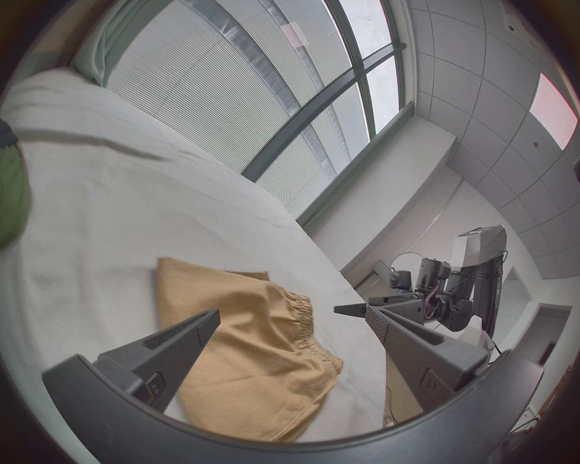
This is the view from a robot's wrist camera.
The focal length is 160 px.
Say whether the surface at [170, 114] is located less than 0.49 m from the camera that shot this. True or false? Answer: False.
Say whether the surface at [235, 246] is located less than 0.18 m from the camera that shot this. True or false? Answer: False.
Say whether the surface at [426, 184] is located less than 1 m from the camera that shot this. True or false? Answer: False.
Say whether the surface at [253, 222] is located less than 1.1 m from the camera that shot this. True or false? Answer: True.
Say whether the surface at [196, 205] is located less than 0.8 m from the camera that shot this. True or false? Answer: True.
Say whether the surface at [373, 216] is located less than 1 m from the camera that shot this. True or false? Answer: False.
